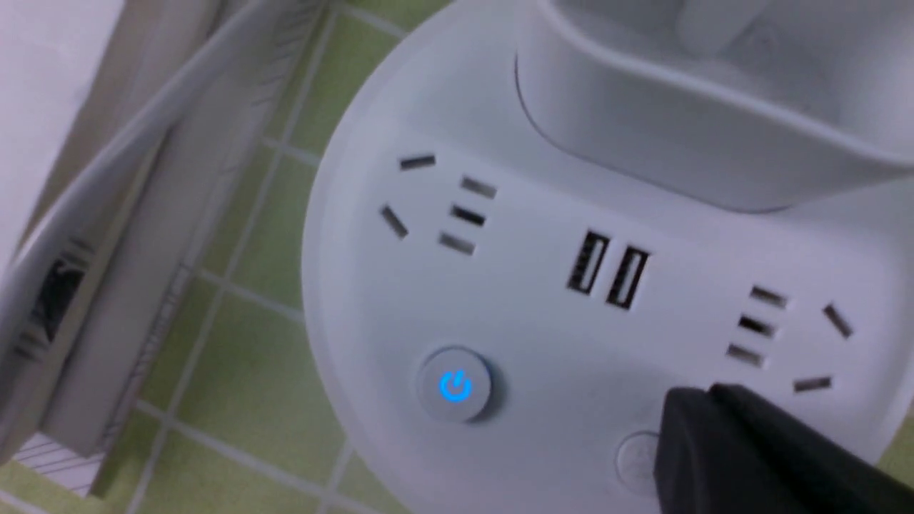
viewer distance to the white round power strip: 14.0cm
